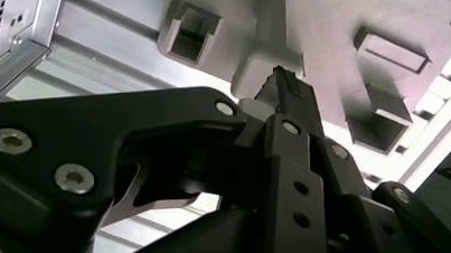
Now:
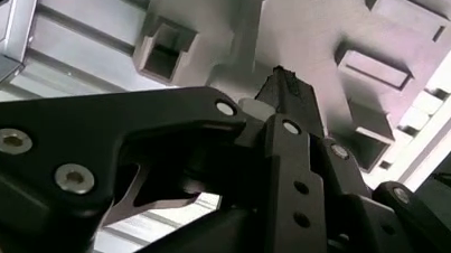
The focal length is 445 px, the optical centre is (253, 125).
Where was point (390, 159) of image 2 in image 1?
[405, 143]
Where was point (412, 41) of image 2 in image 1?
[430, 26]
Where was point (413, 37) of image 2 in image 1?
[431, 21]
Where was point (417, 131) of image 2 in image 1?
[433, 115]
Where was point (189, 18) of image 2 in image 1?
[213, 3]
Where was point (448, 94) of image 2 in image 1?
out of view
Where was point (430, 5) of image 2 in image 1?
out of view
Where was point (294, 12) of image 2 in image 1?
out of view
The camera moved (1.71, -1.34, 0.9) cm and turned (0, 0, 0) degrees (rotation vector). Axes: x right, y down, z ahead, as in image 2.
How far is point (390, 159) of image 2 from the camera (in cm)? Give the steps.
In image 1: (405, 143)
Lens distortion: small
Corrected for the turn = (405, 143) rotated by (0, 0, 0) degrees = (405, 143)
Parallax in y = 143 − 159 = -16 px
Pixels from centre = 143 − 125 = 18 px
Depth = (focal length × move down − pixels from centre × move ahead) ÷ parallax = (445 × (-1.34) − 18 × 0.9) ÷ (-16) = (-596.3 − 16.2) ÷ (-16) = -612.5 ÷ (-16) = 38.3 cm
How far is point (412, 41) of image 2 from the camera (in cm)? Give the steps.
In image 1: (430, 26)
Lens distortion: small
Corrected for the turn = (430, 26) rotated by (0, 0, 0) degrees = (430, 26)
Parallax in x = 430 − 412 = 18 px
Pixels from centre = 430 − 253 = 177 px
Depth = (focal length × move right − pixels from centre × move ahead) ÷ parallax = (445 × 1.71 − 177 × 0.9) ÷ 18 = (760.95 − 159.3) ÷ 18 = 601.65 ÷ 18 = 33.4 cm
